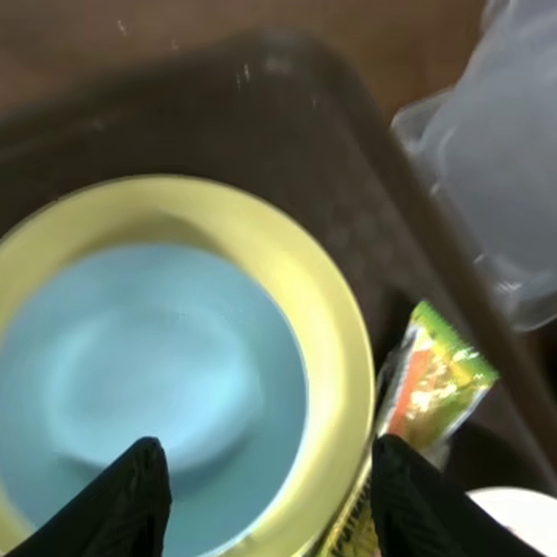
TCP approach distance the yellow round plate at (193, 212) ... 166 millimetres
fingers to the blue bowl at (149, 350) forward along the gripper's pointing direction ... 127 millimetres
the snack wrapper left/right of gripper ... right
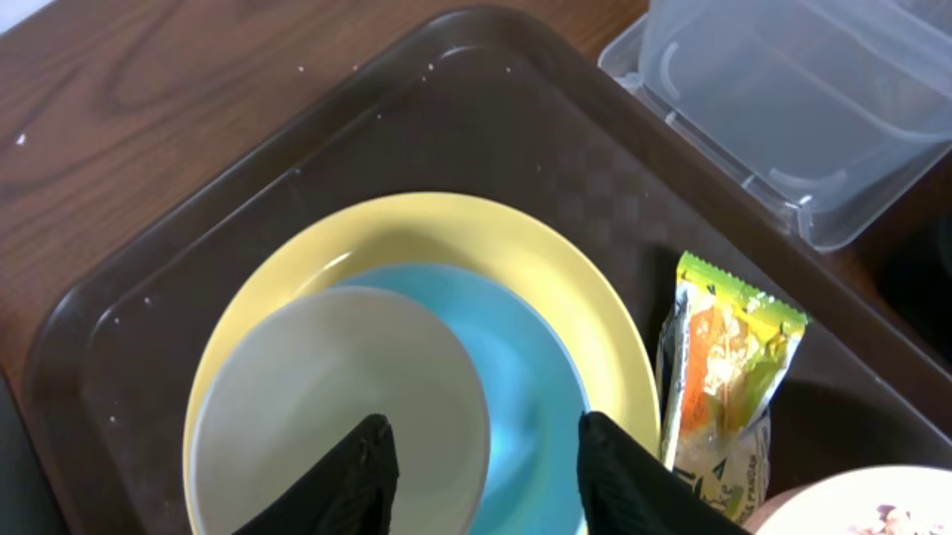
TCP approach distance the snack wrapper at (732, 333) ... 86 millimetres
fingers to the light blue bowl at (533, 388) forward along the gripper's pointing direction ... 64 millimetres
the white bowl at (351, 355) left/right of gripper ... left
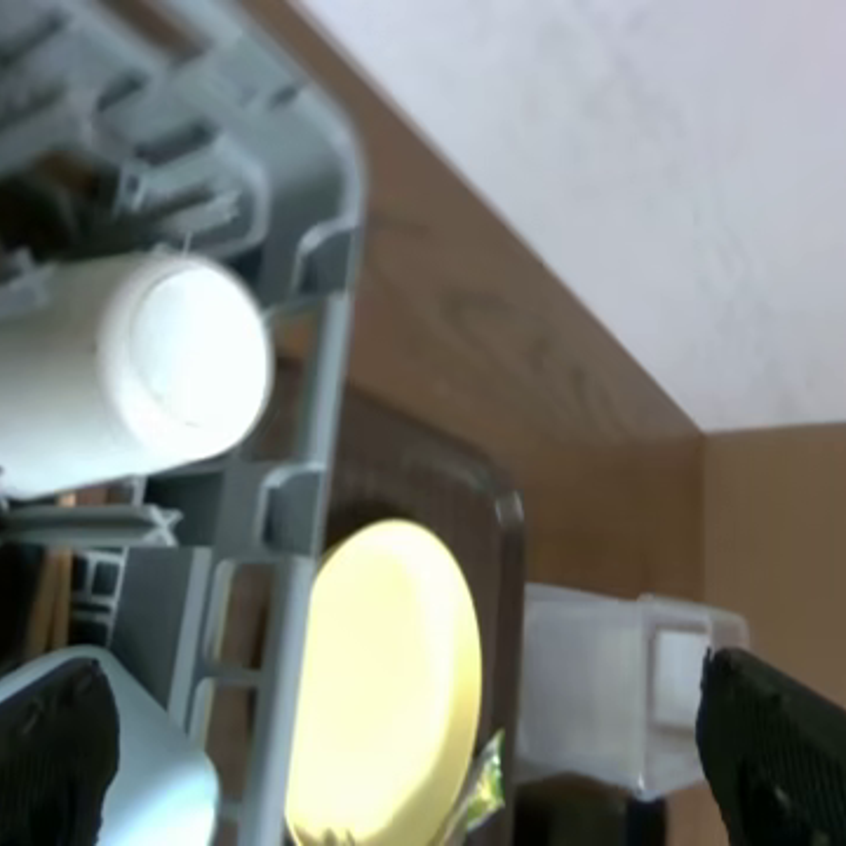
TCP approach distance the yellow round plate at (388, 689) ... 254 millimetres
